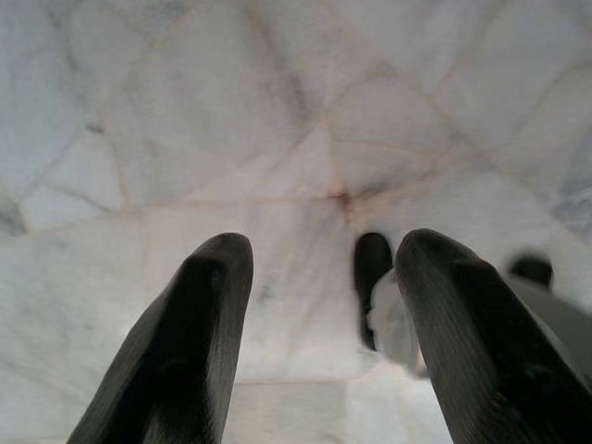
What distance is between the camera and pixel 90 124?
0.683m

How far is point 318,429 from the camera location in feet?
2.194

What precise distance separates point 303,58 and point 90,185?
45.0 centimetres

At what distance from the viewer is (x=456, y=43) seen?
639 mm

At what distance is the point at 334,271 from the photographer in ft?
2.158

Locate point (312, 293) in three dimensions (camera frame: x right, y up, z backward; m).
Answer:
(0.021, -0.125, -0.662)

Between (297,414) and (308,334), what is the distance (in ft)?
0.485

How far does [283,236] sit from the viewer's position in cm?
66.1

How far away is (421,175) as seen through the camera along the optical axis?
0.643 metres

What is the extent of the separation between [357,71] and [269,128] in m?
0.180

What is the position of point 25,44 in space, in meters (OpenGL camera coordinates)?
(-0.521, 0.338, -0.706)

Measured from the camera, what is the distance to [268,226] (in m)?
0.663

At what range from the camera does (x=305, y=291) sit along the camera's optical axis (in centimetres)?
66.3

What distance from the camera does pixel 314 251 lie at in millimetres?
659

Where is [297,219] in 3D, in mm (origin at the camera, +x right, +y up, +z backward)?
(-5, 5, -659)

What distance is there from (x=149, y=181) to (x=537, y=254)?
2.272 feet

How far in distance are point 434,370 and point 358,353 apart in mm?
605

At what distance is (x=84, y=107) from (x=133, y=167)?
5.78 inches
